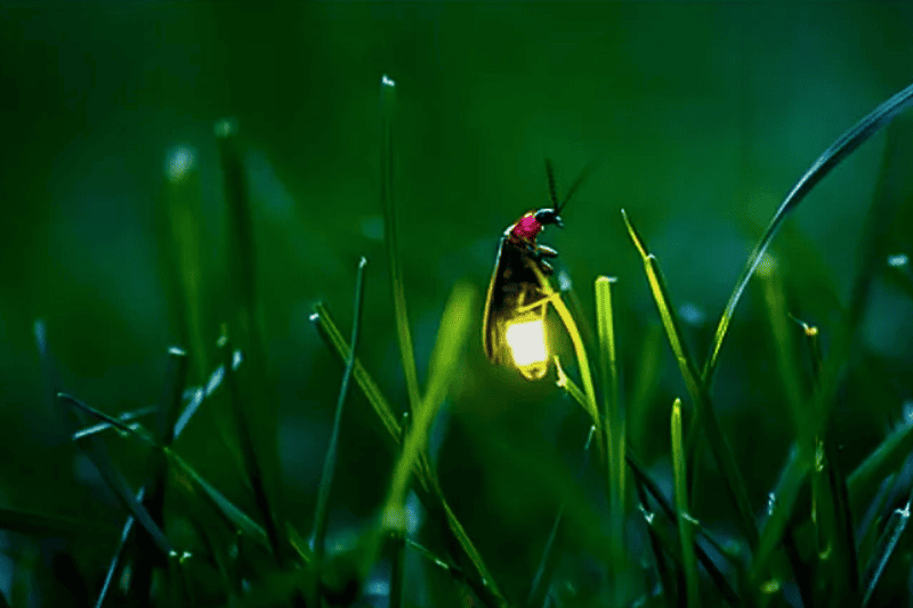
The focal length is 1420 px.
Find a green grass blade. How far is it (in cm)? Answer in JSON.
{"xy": [249, 342], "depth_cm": 11.1}
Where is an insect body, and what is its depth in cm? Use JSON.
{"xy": [523, 290], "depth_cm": 11.2}
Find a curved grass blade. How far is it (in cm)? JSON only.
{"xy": [394, 238], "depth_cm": 11.1}
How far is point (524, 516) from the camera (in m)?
0.140
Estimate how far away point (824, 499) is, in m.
0.109
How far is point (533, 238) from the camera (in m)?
0.110
